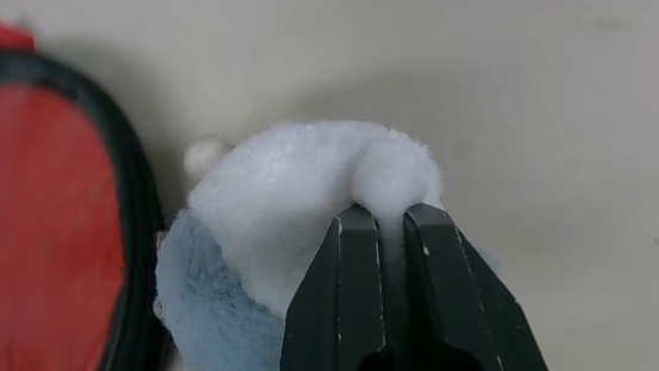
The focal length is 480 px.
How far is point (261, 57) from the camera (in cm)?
19.6
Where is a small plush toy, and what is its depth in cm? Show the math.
Location: (239, 249)
Opposite edges: (179, 350), (357, 123)
Size in pixels = √((357 − 179)² + (350 − 123)²) = 288 px
Actual size ≈ 6.6 cm
Depth = focal length × actual size / size in pixels = 480 × 6.6 / 288 = 11.0 cm
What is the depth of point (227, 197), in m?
0.107
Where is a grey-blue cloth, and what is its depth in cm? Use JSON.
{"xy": [228, 337], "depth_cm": 10.1}
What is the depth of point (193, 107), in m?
0.198
